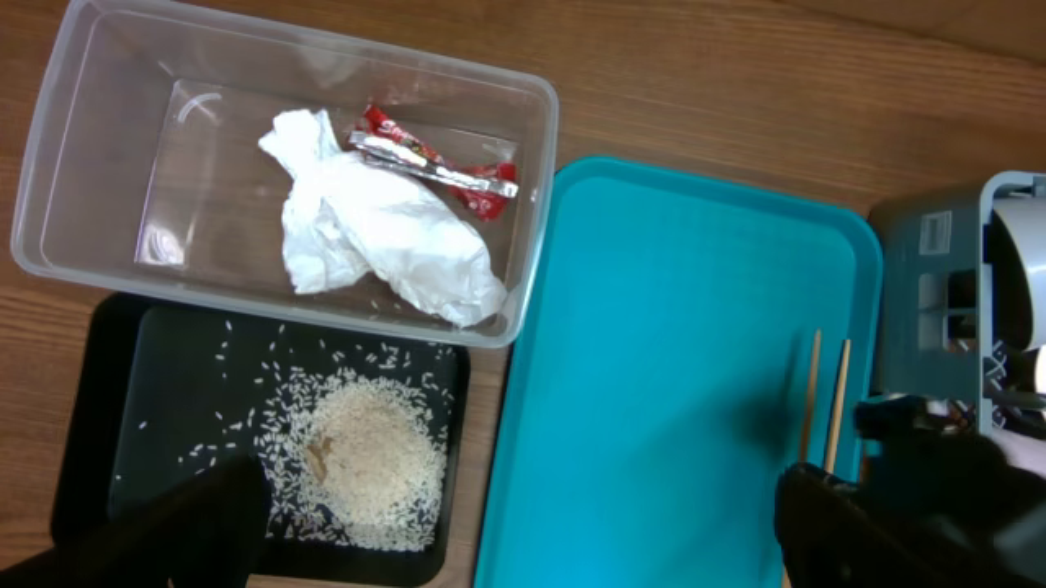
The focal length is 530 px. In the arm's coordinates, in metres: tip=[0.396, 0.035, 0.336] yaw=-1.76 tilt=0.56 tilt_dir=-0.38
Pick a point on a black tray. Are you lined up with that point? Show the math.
Black tray: at (154, 383)
Spot straight below the gripper: (474, 374)
Offset right in the picture ≈ -0.246 m
Offset up in the picture ≈ -0.008 m
Picture right, in the arm's axes = (cos(yaw), sin(yaw)) = (cos(-1.76), sin(-1.76)) = (-0.188, -0.982)
Picture up, in the arm's axes = (-sin(yaw), cos(yaw)) = (0.982, -0.188)
Move = offset right × picture right + offset up × picture up = -0.246 × (-0.188, -0.982) + (-0.008) × (0.982, -0.188) = (0.038, 0.243) m
New position = tip + move = (0.396, 0.035) + (0.038, 0.243) = (0.434, 0.278) m
Length of the move = √(0.038² + 0.243²) = 0.246 m
Lined up (within 0.02 m)? 0.246 ≥ 0.02, so no
